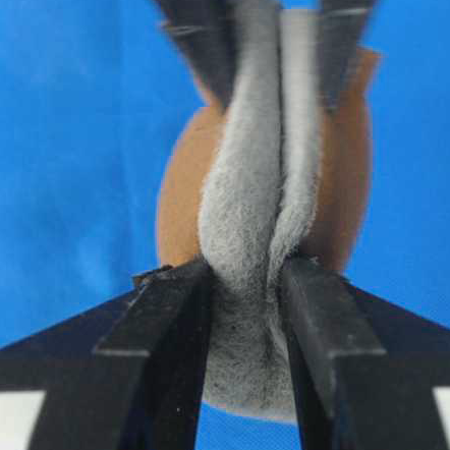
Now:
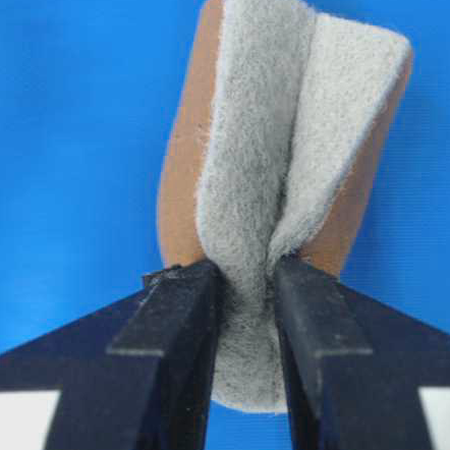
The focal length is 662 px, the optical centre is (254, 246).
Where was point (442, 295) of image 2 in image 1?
hidden
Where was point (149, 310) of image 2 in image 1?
on the gripper
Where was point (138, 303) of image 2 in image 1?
on the gripper
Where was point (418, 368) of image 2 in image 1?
on the gripper
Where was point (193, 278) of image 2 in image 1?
on the gripper
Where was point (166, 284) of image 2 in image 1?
on the gripper
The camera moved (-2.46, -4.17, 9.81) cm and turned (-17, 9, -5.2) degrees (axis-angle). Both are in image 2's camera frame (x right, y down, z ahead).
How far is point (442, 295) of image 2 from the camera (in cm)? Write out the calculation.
Match in image 1: hidden, so can't triangulate
Estimated depth ≈ 18.4 cm
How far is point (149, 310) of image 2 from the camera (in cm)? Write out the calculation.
Match in image 1: it moves with the camera, so can't triangulate
Estimated depth ≈ 10.6 cm
